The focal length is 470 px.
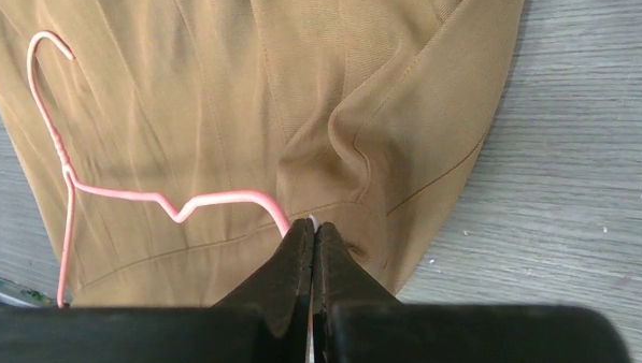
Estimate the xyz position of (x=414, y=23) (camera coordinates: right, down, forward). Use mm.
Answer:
(38, -65, 189)

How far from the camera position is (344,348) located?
0.033 meters

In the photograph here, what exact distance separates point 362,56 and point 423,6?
0.033 m

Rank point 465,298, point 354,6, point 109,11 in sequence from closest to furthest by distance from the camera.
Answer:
point 354,6
point 465,298
point 109,11

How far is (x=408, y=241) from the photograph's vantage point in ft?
0.696

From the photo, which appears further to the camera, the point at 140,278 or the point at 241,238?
the point at 140,278

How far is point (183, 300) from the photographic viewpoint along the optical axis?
1.033 ft

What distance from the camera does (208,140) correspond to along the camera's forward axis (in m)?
0.266

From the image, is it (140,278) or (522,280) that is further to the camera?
(140,278)

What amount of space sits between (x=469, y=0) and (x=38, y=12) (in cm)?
27.8

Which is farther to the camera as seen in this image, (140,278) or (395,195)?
(140,278)

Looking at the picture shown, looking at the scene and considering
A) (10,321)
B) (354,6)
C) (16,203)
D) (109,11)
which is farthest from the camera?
(16,203)

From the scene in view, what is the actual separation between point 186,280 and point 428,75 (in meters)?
0.212

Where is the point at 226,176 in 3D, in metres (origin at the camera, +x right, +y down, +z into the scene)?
(-0.054, -0.003, 0.268)

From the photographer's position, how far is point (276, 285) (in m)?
0.090

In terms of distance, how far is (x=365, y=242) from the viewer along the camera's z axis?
0.645ft

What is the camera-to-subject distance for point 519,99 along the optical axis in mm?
192

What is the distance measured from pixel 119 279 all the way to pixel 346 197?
0.718 feet

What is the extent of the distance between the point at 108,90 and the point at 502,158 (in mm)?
238

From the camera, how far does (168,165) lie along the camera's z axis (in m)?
0.289

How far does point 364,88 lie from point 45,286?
39.4cm

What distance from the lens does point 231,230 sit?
0.915 ft

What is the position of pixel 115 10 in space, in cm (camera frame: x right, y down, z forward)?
(-11.9, -10.0, 26.7)
